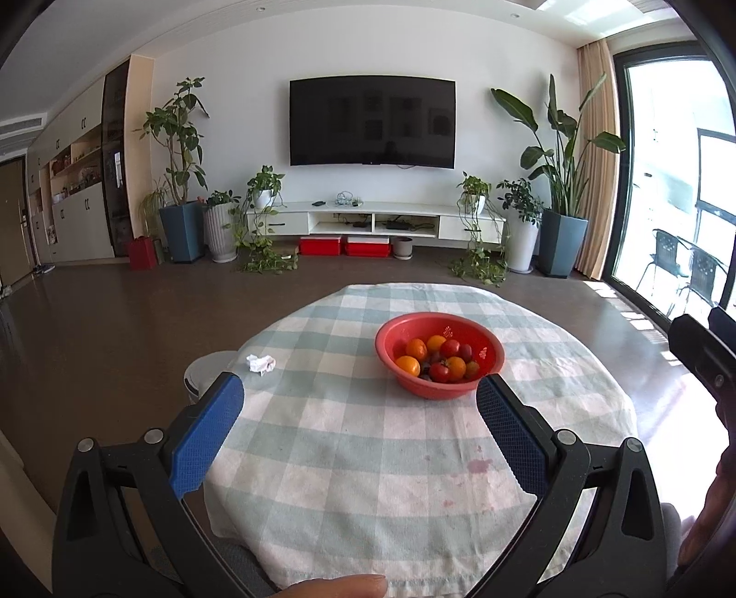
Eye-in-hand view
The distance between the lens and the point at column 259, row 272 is two hundred eight centimetres.
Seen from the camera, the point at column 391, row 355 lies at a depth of forty-four centimetres.
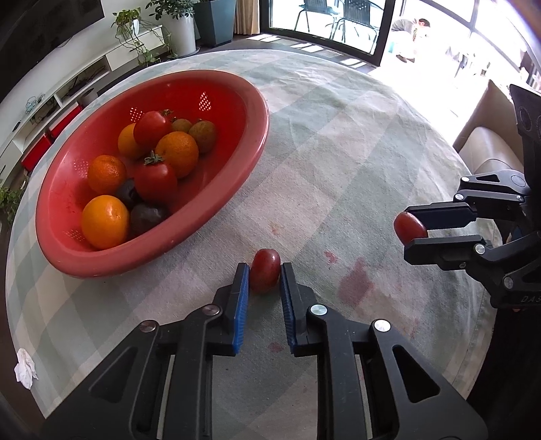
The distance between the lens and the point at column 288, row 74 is twenty-six centimetres.
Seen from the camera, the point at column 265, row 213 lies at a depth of fifteen centimetres.
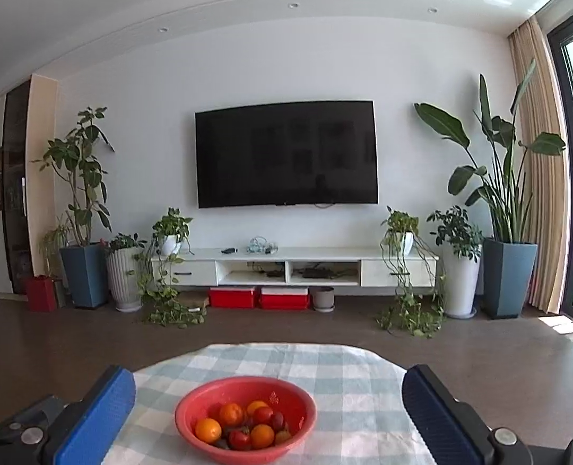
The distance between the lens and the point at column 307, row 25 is two hundred thirty-three centimetres.
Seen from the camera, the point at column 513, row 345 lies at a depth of one hundred fifty-two centimetres.
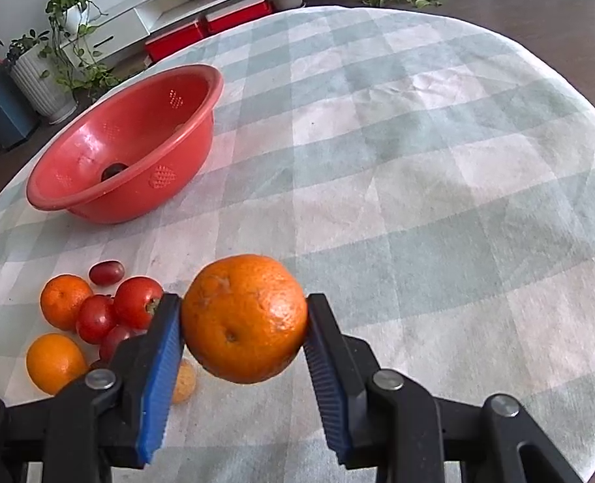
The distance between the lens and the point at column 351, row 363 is nine centimetres.
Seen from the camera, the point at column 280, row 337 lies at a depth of ten centimetres.
